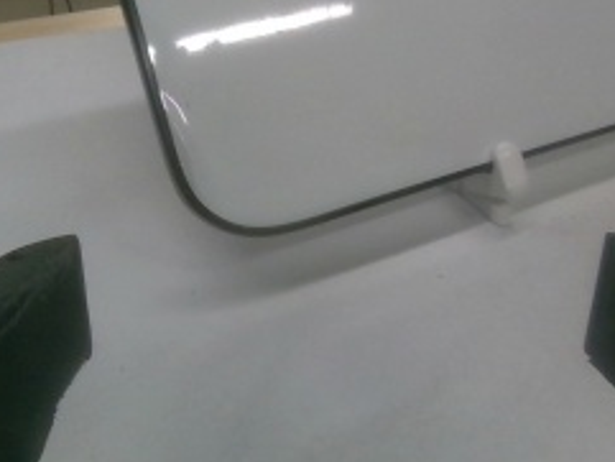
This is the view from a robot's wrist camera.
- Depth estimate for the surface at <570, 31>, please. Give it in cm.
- 24.0 cm.
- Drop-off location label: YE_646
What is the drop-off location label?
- The drop-off location label is YE_646.
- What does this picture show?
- A glossy white panel with a dark edge and rounded corner is held by a small white clip above a plain white surface, with dark gripper fingers at the sides.
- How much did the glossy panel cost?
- I can't tell its price from the photo.
